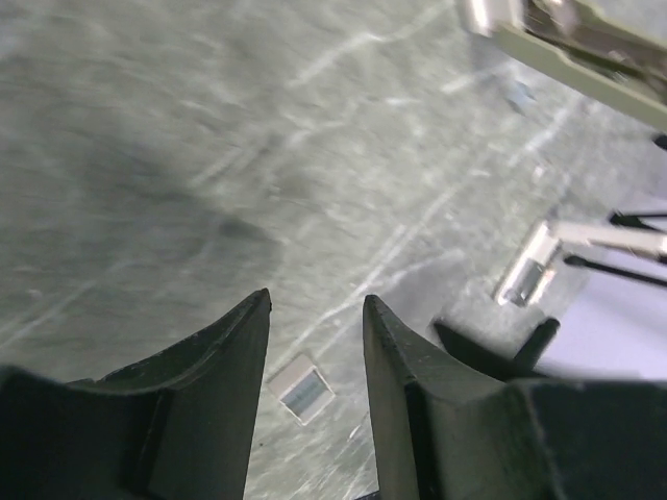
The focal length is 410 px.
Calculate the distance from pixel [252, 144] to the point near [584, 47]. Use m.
Roughly 0.158 m
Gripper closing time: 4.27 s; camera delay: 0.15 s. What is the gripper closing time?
The gripper closing time is 4.27 s.
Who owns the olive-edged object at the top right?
Can't tell from the photo
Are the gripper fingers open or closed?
Open
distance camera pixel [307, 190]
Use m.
Roughly 0.195 m
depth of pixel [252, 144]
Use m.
Roughly 0.163 m
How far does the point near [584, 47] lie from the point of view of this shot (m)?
Roughly 0.185 m
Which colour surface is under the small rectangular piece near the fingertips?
Gray
